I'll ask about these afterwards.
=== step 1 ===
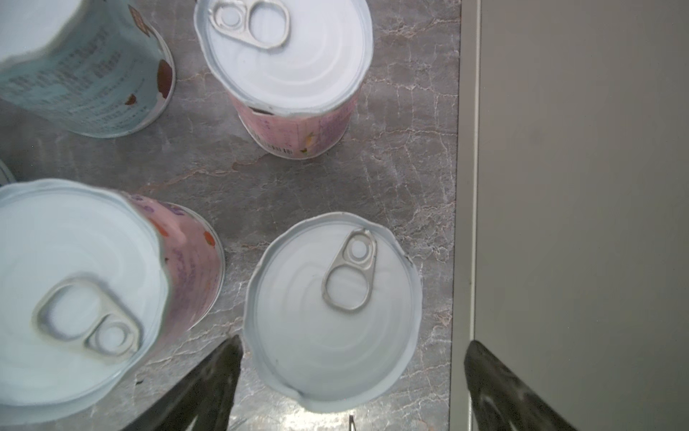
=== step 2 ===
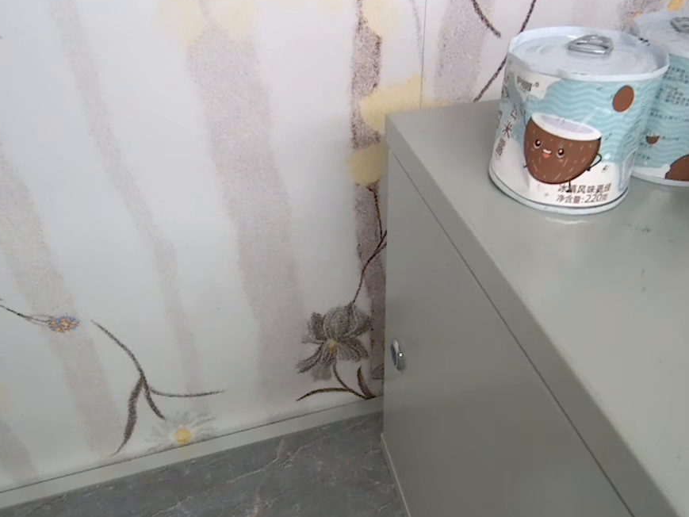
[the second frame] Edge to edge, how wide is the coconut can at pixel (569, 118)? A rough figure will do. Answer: 3 in wide.
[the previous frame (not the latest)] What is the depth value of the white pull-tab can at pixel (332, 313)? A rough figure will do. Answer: About 4 in from the camera.
